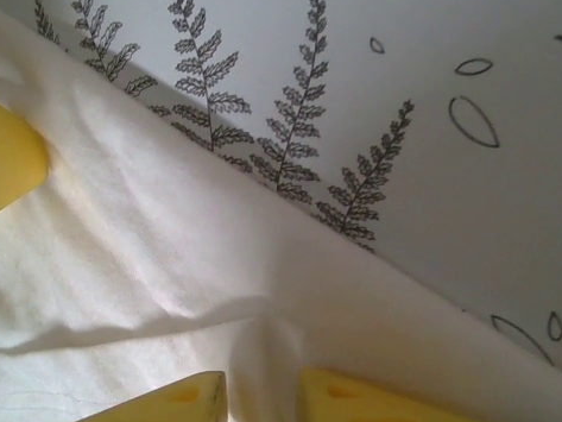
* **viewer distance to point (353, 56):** 3.2 in
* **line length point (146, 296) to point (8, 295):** 2.6 in
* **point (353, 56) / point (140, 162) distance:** 2.1 in
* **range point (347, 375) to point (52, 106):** 3.8 in
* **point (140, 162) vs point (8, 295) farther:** point (8, 295)
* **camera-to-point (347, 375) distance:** 3.5 in
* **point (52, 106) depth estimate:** 4.6 in
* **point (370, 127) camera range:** 3.2 in
